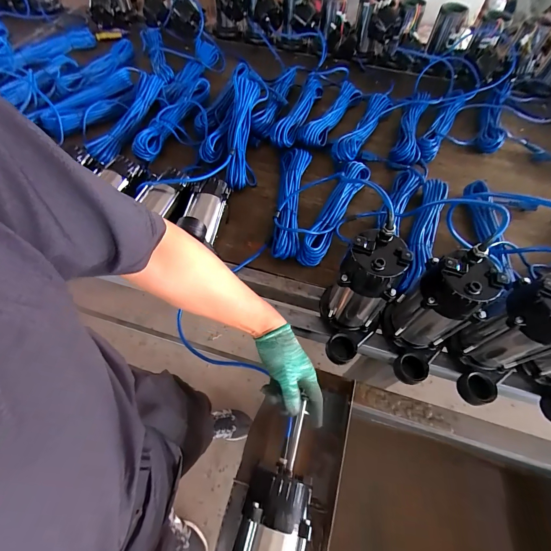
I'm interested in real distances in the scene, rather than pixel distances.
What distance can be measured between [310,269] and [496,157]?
72.2 centimetres

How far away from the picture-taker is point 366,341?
61.1 centimetres

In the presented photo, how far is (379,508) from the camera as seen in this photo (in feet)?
2.13

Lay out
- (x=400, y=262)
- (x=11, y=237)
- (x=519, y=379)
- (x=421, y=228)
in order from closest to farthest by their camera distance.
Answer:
(x=11, y=237) < (x=400, y=262) < (x=519, y=379) < (x=421, y=228)

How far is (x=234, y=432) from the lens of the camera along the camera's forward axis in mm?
1190

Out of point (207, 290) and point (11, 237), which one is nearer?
point (11, 237)

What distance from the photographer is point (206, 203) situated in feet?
2.33

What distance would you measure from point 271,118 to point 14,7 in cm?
138.5

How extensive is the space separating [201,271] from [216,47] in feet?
3.87

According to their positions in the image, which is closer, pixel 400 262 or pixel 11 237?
pixel 11 237

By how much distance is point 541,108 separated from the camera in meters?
1.08

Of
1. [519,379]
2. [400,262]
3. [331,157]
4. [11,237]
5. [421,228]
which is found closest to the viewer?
[11,237]

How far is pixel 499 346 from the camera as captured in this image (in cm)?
52.5

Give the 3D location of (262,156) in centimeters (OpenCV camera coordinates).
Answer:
(-3.8, -35.0, 89.0)

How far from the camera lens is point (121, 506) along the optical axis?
29.4 cm

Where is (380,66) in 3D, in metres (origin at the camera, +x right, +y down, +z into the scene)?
(0.428, -0.848, 1.231)

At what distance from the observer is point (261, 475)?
43.1 cm

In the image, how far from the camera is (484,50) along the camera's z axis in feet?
3.48

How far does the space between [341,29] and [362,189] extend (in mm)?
707

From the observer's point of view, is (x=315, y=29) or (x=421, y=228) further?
(x=315, y=29)

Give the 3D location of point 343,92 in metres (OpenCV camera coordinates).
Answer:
(0.225, -0.609, 1.010)

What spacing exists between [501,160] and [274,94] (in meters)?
0.73

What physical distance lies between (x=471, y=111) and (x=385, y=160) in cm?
42.9
